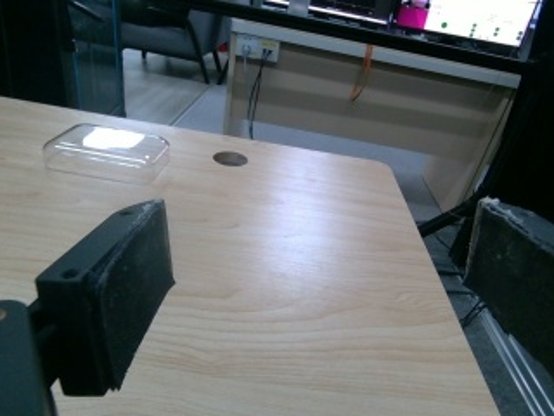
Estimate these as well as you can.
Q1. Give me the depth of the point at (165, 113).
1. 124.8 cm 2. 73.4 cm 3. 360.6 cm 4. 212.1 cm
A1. 4

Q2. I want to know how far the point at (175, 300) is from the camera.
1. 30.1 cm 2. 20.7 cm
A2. 1

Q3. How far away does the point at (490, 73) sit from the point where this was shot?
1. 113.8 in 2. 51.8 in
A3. 2

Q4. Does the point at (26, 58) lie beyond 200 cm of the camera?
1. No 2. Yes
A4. 1

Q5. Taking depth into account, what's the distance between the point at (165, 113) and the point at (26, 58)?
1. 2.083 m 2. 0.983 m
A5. 2

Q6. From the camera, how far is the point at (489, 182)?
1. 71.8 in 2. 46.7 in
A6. 2

